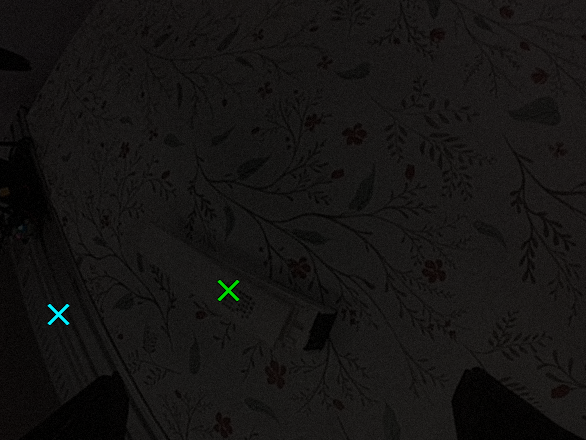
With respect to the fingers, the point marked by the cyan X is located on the left.
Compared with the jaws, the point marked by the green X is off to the left.
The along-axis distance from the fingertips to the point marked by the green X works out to 14.0cm.
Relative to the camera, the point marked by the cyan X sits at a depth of 39.8cm.
